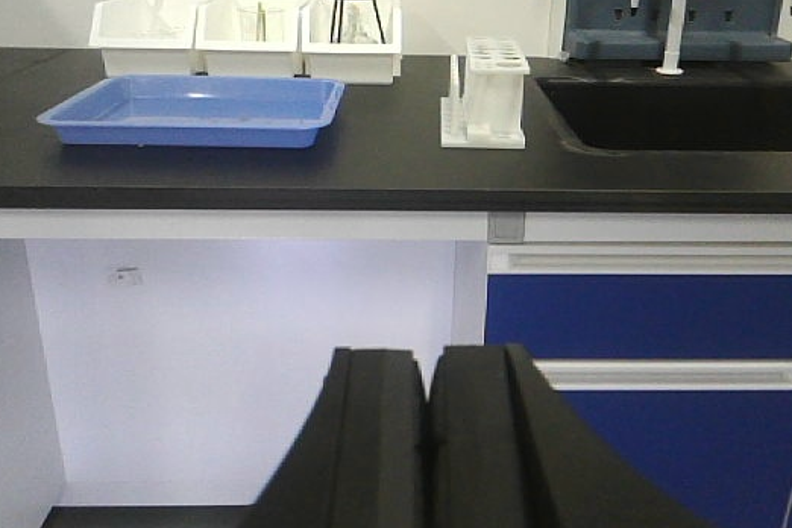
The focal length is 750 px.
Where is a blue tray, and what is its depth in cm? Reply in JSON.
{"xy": [293, 106], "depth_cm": 104.8}
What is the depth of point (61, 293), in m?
1.194
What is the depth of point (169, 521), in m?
1.300
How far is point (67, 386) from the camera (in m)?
1.254
